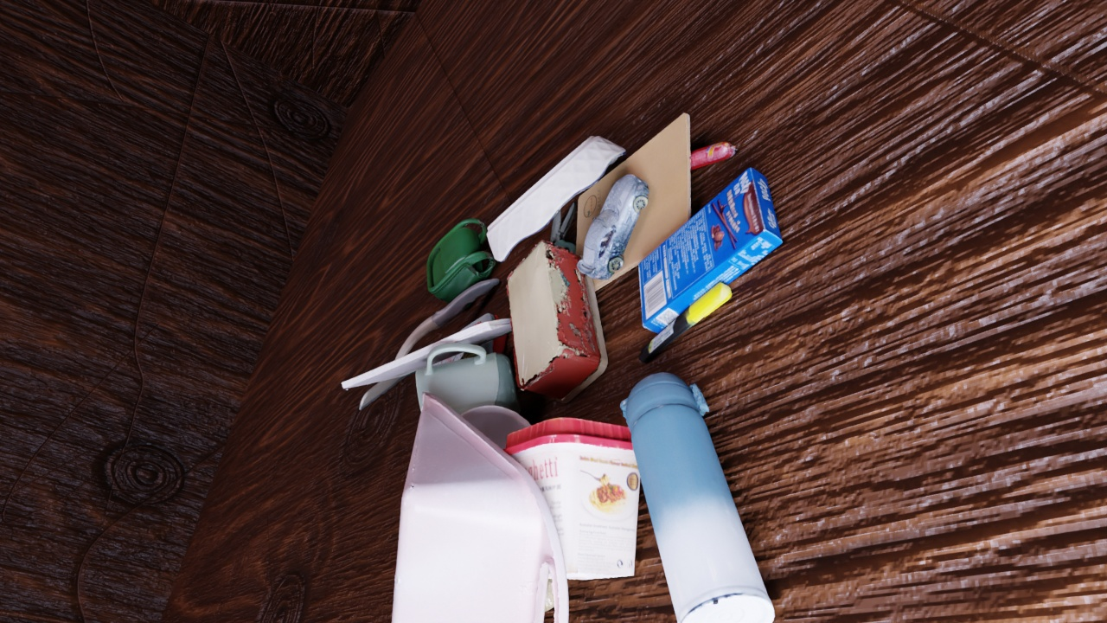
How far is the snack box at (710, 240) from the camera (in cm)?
73.8
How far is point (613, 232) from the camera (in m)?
0.85
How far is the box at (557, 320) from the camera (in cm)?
88.0
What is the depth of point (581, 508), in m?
0.63
